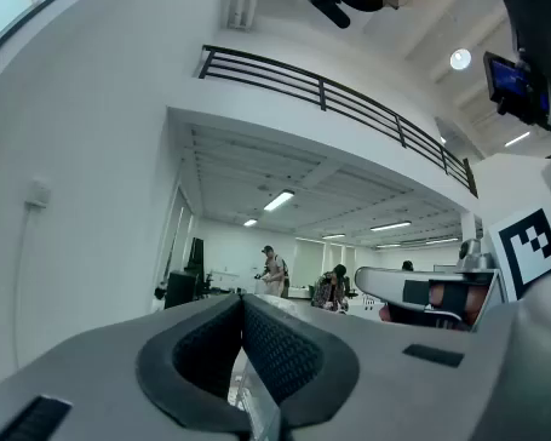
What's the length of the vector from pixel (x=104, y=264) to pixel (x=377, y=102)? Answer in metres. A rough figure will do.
3.86 metres
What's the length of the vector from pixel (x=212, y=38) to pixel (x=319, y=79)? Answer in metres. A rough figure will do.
1.67 metres
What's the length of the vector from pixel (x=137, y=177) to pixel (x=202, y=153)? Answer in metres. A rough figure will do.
1.61 metres
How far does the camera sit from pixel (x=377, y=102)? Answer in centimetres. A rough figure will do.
249 centimetres
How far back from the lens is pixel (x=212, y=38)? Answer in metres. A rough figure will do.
1.82 metres
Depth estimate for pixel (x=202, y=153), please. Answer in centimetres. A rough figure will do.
255 centimetres
